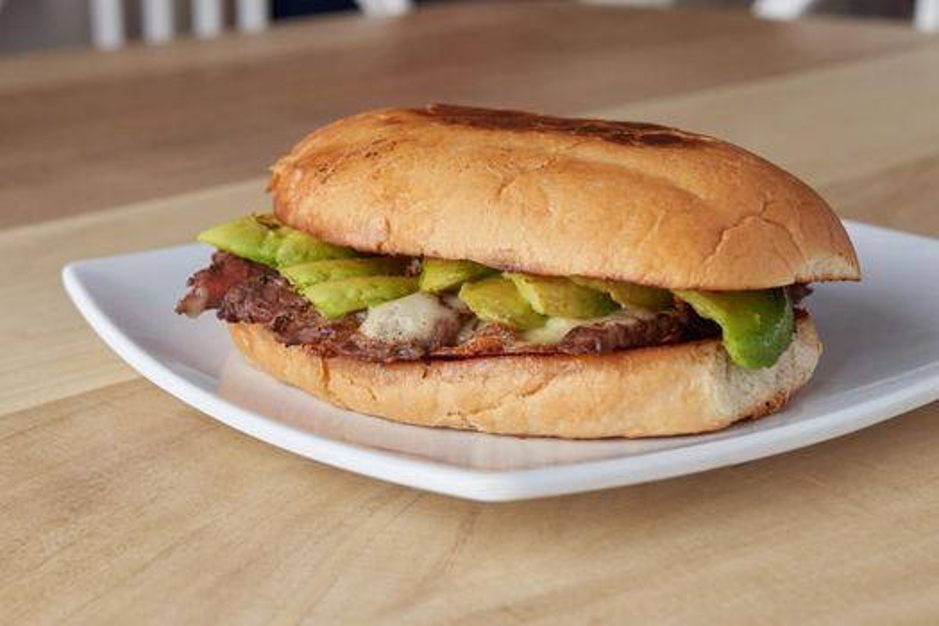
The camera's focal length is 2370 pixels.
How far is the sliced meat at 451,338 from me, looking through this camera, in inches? 23.6 in
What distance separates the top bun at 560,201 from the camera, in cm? 58.6 cm
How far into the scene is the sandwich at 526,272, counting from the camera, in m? 0.587 m
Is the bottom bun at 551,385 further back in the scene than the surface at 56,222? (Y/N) N
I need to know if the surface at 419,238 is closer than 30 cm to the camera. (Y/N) N
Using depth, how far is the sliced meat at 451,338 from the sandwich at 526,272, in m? 0.028 m
